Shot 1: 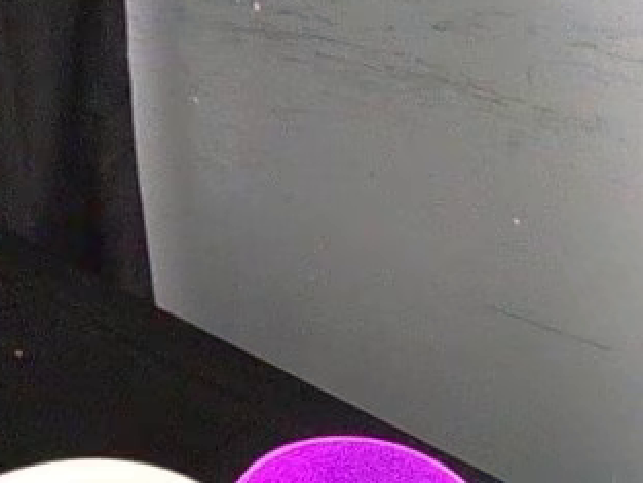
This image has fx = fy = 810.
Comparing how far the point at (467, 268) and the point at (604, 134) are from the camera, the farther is the point at (467, 268).
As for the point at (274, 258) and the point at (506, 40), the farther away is the point at (274, 258).
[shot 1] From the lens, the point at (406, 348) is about 86 cm away.
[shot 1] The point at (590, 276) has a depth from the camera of 71 cm.
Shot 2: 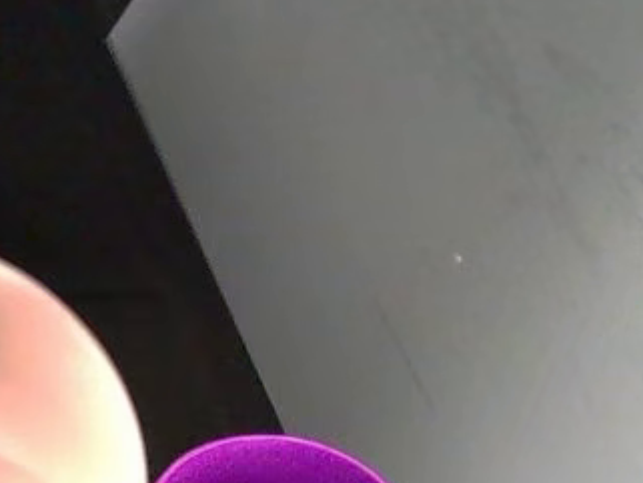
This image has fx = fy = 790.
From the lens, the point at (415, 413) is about 75 cm away.
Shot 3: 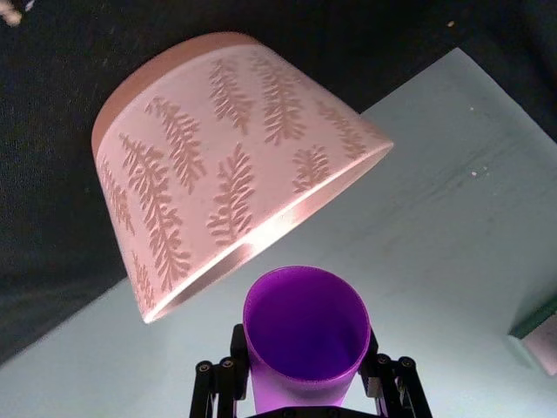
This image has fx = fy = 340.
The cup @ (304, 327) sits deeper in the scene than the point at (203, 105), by 5 cm.
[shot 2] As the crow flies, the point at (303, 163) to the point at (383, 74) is 12 cm.
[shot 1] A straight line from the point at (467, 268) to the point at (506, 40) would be 21 cm long.
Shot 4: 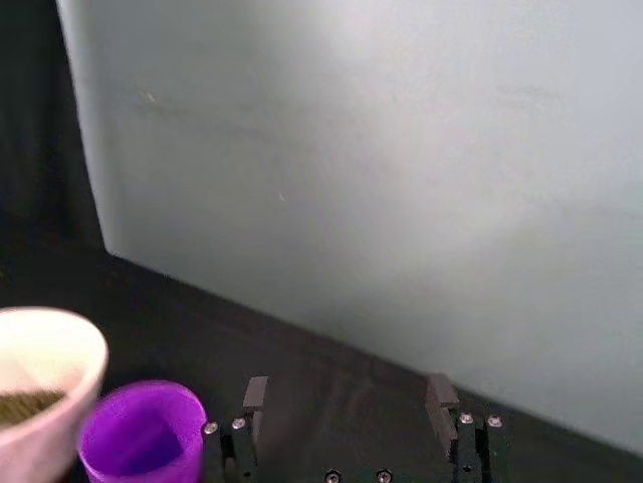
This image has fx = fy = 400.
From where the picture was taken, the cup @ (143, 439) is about 24 cm away.
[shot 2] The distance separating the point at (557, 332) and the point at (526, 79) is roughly 21 cm.
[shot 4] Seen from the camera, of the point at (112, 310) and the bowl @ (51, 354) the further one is the point at (112, 310).
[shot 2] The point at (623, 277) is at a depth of 66 cm.
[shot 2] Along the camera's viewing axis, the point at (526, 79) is 71 cm out.
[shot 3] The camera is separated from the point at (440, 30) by 32 cm.
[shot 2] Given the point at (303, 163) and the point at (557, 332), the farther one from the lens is the point at (303, 163).
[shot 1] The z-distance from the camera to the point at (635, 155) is 67 cm.
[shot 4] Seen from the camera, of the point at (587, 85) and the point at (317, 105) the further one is the point at (317, 105).
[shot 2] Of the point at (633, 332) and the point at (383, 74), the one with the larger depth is the point at (383, 74).
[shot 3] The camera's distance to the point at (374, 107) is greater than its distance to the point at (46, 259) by 52 cm.
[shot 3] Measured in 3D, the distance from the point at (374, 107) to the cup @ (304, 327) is 67 cm.
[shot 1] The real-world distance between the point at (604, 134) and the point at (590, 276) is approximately 12 cm.
